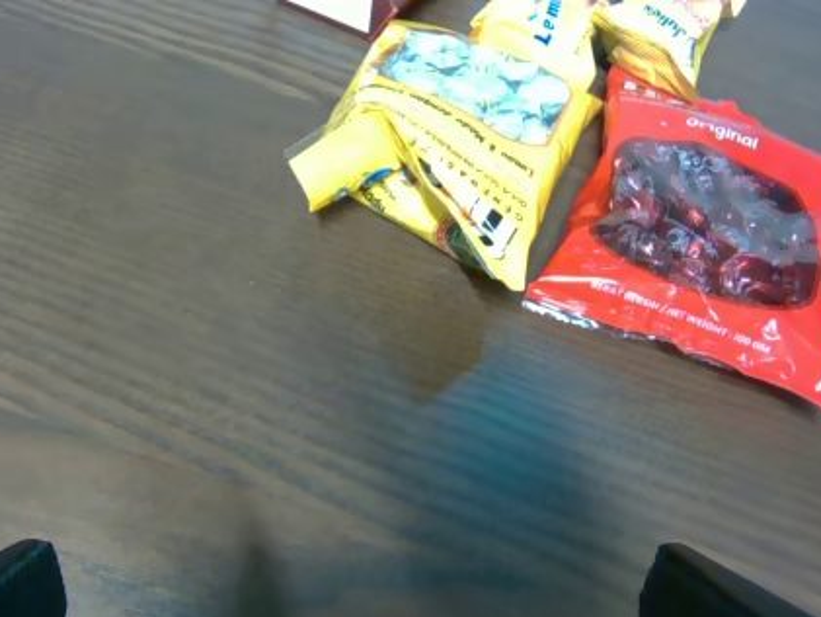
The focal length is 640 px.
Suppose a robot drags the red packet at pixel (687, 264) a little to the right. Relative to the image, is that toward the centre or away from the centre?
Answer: away from the centre
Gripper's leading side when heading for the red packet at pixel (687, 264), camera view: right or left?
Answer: right
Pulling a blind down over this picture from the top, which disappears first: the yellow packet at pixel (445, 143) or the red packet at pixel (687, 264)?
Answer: the yellow packet
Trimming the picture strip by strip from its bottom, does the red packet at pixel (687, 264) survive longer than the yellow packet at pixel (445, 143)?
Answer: no
